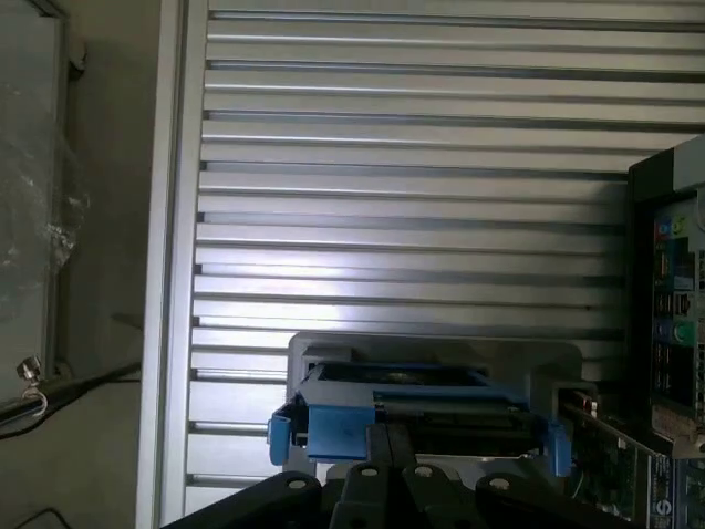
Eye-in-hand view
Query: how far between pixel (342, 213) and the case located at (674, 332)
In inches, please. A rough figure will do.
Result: Looks like 9 inches.
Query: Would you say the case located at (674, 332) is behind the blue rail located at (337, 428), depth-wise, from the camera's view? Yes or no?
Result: Yes.
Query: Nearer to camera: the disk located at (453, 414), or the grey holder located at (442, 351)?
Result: It's the disk.
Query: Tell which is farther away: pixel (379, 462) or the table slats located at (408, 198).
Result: The table slats located at (408, 198).
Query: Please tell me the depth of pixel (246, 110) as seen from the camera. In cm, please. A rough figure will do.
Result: 34 centimeters or so.
